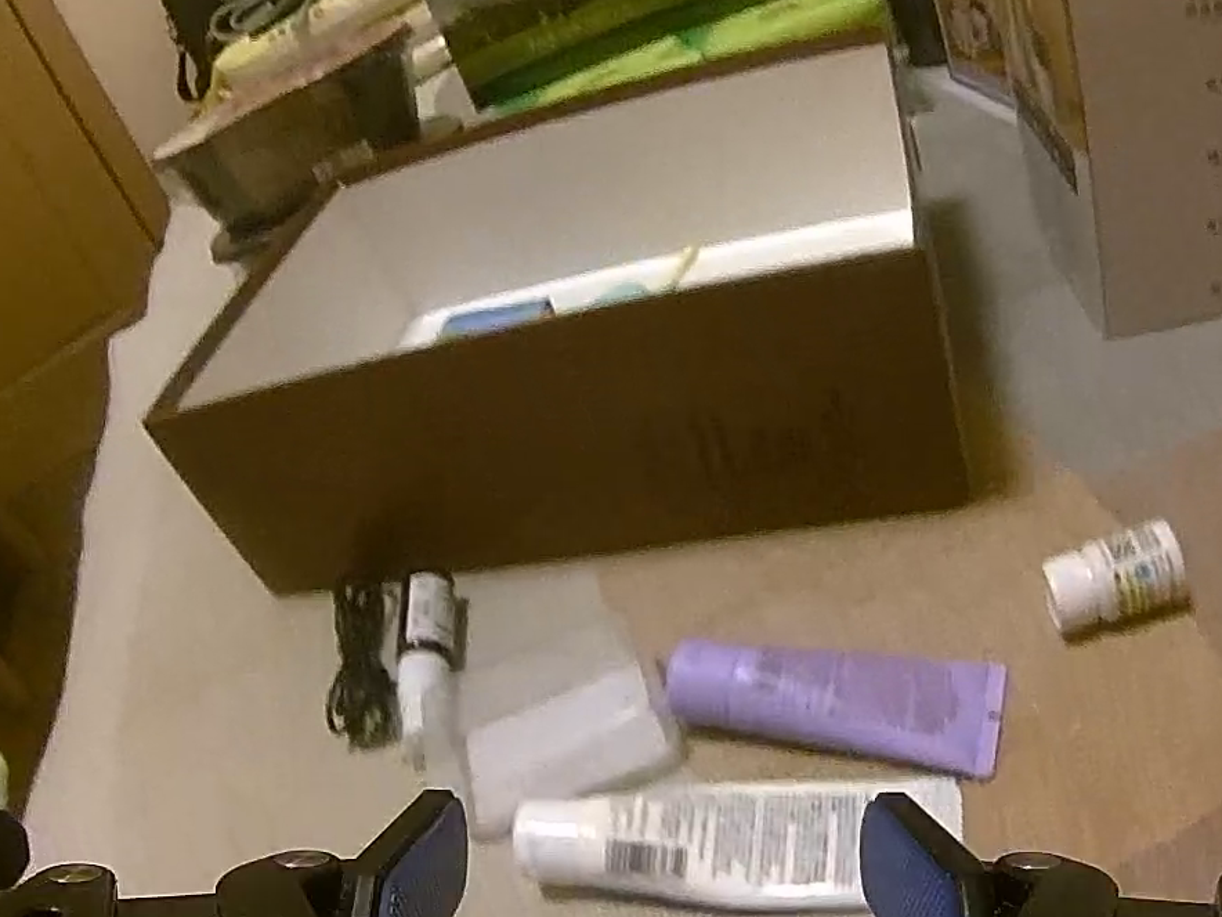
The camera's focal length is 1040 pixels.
(1) How wide must the gripper open to fit around the purple tube seen at 908,710?
Solution: roughly 3.2 cm
(2) How far does the white box seen at 1177,11 sit from the purple tube seen at 908,710?
Solution: roughly 28.8 cm
(3) I want to know how far the small white bottle seen at 1131,573 is from the camera.
Solution: roughly 31.6 cm
